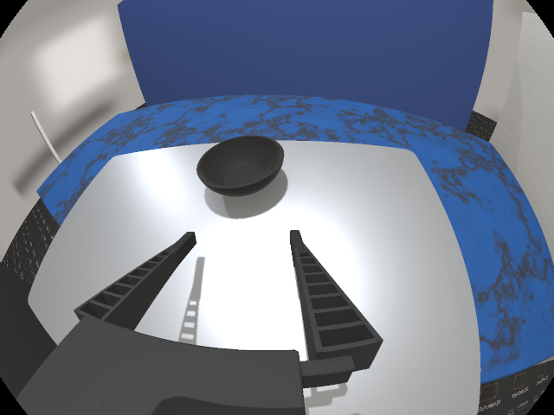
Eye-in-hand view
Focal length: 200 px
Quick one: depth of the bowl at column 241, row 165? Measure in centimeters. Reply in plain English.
The distance between the lens and the bowl at column 241, row 165 is 25.4 cm.
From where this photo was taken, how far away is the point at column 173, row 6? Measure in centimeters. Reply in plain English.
Relative to the camera, the point at column 173, row 6 sits at a depth of 40.3 cm.
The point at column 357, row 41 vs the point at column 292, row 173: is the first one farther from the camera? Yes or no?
yes
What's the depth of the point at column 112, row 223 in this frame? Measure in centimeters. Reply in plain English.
Looking through the camera, the point at column 112, row 223 is about 21.3 cm away.
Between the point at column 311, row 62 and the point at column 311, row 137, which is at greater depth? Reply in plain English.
Between the point at column 311, row 62 and the point at column 311, row 137, the greater distance from the camera belongs to the point at column 311, row 62.
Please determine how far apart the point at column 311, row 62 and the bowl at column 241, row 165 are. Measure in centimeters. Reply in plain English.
The Euclidean distance from the point at column 311, row 62 to the bowl at column 241, row 165 measures 49.1 cm.
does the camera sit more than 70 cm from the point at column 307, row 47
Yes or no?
no
